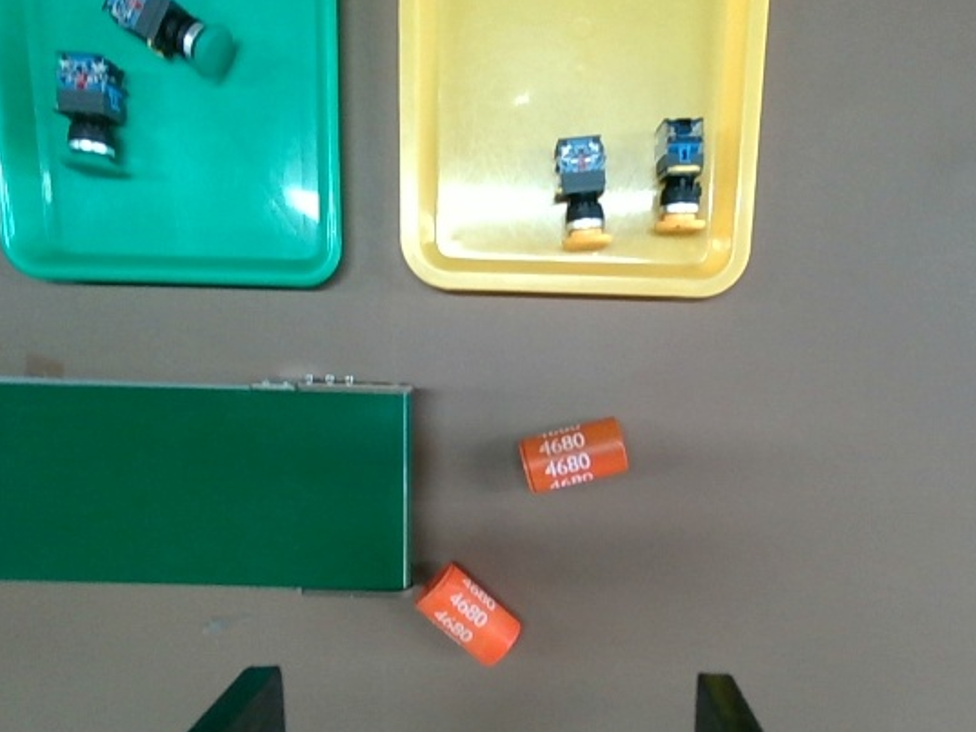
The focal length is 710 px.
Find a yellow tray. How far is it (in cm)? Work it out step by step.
Pixel: (507, 75)
Endpoints: (400, 146), (756, 146)
Apparent span = 756 − 400 = 356 px
Real span ≈ 26.5 cm
Depth = focal length × real span ÷ apparent span = 710 × 26.5 ÷ 356 = 52.9 cm
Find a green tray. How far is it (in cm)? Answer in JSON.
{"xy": [220, 195], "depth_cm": 54.3}
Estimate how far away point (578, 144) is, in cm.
51.7
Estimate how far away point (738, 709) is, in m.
0.130
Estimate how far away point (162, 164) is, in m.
0.539
